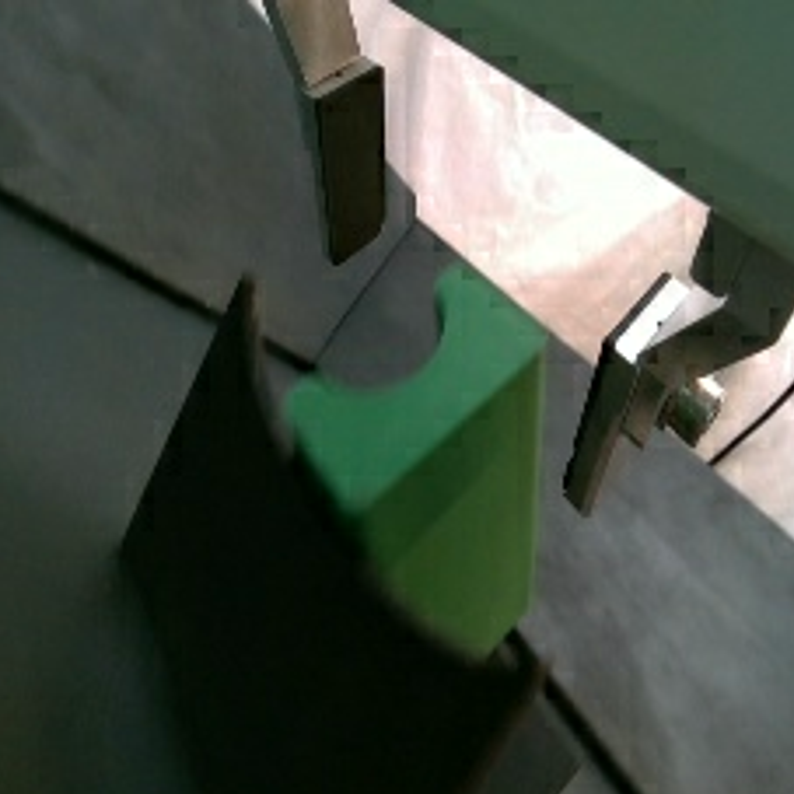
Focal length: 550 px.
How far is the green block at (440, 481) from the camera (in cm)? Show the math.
Physical span ~ 5.5 cm
Opposite edges: (362, 542), (540, 406)
Span in pixels = sqrt((540 - 362)**2 + (542 - 406)**2) = 224 px
Distance = focal length * physical span / span in pixels = 550 * 5.5 / 224 = 13.5 cm
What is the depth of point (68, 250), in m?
0.31
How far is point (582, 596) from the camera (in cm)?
34.7
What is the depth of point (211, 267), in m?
0.39
